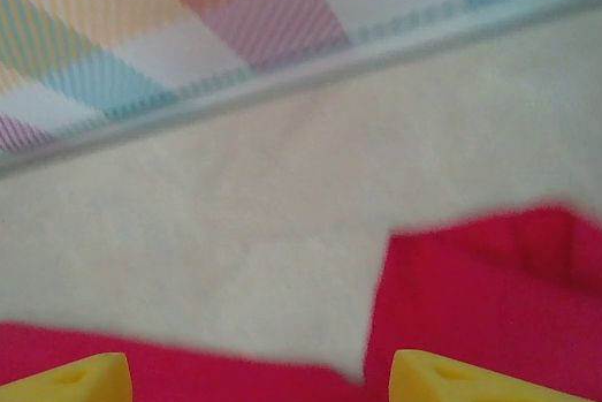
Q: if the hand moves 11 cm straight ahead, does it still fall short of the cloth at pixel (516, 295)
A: Yes
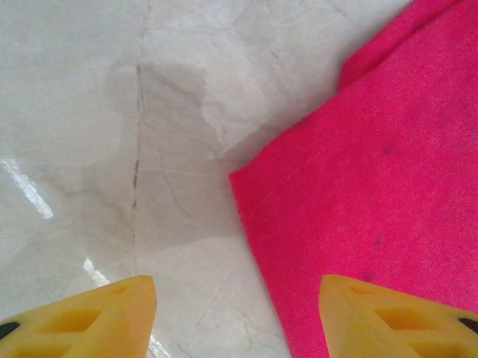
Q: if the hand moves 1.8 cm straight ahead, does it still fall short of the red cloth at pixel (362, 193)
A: Yes
